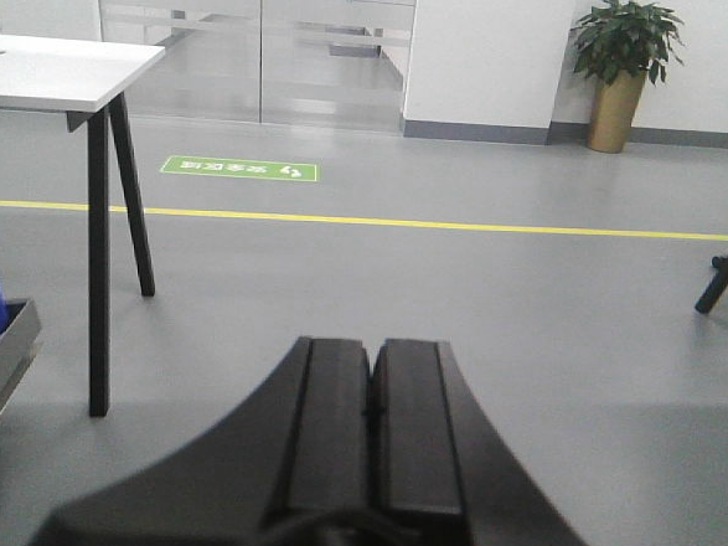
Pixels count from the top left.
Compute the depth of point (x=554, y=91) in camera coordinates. Approximately 382.0 cm.
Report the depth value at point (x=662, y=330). About 197.8 cm.
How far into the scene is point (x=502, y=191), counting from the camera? Its depth is about 304.9 cm.
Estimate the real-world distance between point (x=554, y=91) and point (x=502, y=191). Best guess: 117.7 cm.
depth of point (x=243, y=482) That's 7.7 cm.
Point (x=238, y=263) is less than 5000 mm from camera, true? Yes.
